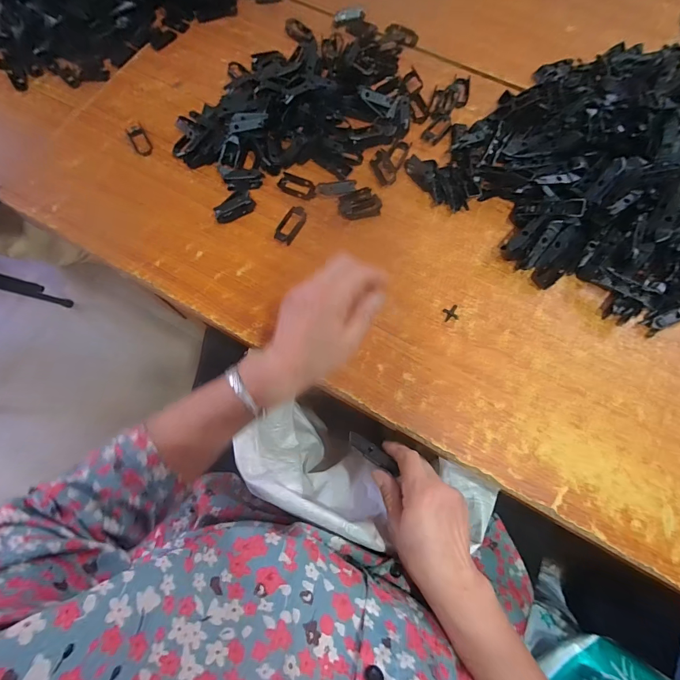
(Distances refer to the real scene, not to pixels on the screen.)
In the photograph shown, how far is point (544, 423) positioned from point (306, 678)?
1.011ft

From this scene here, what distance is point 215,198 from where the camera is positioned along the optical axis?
1.498 ft

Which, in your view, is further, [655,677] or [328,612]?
[655,677]

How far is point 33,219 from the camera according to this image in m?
0.453

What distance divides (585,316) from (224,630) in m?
0.451

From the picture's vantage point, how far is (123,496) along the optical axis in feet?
0.900

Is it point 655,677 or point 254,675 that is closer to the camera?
point 254,675

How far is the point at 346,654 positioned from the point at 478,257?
1.319 ft

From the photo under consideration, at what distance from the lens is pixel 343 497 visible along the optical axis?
0.417 meters

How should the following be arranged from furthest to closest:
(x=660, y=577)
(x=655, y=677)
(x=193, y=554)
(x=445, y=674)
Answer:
(x=655, y=677) → (x=660, y=577) → (x=445, y=674) → (x=193, y=554)

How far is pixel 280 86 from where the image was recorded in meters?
0.474

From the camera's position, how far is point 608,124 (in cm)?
42.7

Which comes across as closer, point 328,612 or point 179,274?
point 328,612

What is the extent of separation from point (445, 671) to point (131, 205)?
56.9 cm

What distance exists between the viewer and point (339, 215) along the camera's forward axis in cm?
45.2

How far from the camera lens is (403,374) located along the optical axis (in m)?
0.391

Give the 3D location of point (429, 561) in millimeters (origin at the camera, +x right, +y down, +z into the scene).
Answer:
(78, 192, 310)

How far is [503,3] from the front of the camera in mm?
576

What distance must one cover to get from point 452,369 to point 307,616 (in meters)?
0.262

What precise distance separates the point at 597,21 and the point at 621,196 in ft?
1.206

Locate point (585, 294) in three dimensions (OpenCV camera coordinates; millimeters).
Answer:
(289, -53, 420)

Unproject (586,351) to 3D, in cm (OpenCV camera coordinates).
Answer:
(27.4, 1.3, 39.8)

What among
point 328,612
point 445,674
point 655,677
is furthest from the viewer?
point 655,677
